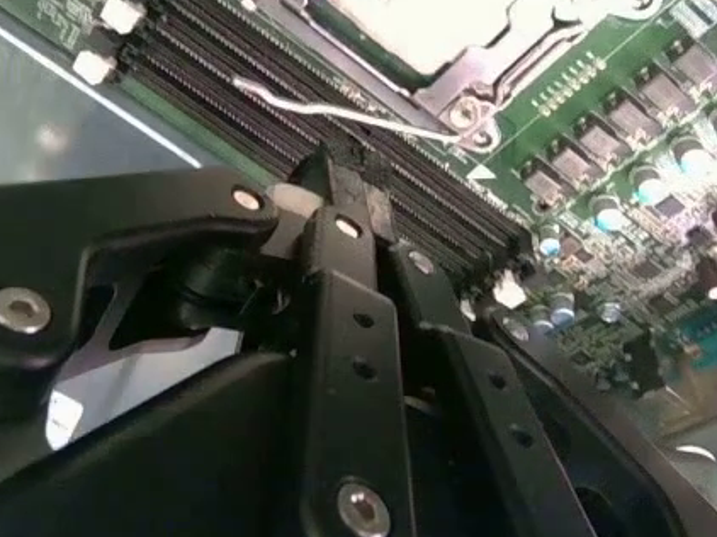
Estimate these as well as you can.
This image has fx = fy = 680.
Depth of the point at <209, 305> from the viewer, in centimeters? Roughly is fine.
11 centimeters
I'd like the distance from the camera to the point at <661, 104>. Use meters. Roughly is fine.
0.18 meters
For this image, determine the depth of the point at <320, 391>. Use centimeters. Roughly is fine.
8 centimeters
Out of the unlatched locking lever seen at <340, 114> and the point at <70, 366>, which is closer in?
the point at <70, 366>
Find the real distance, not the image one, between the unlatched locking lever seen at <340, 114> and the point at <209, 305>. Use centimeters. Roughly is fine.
11 centimeters
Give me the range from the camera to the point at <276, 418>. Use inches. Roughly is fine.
3 inches
